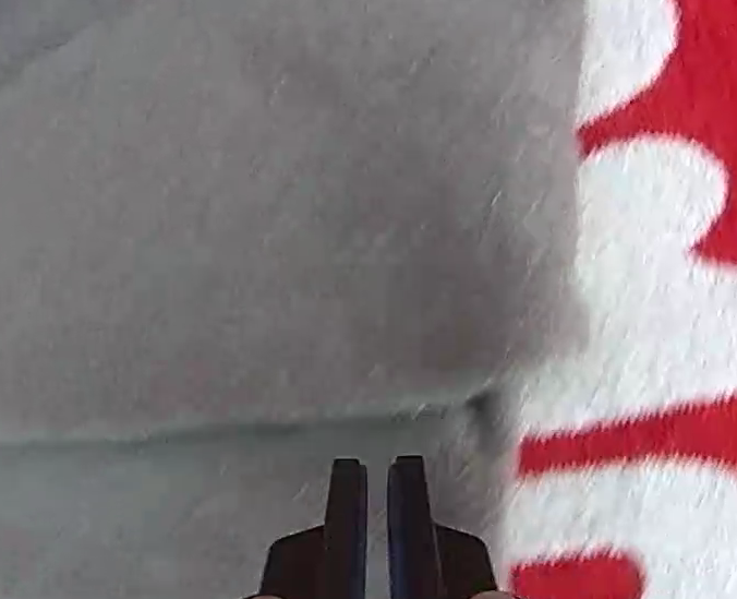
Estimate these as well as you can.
[INFO] the spot at pixel (313, 564) distance from viewpoint: 9.6 cm
[INFO] the spot at pixel (39, 453) camera range: 19.3 cm
[INFO] camera range to the spot at pixel (560, 56): 14.9 cm
[INFO] direct distance the spot at pixel (290, 178)–the spot at pixel (560, 56): 7.3 cm
[INFO] the spot at pixel (648, 114) depth estimate: 15.7 cm
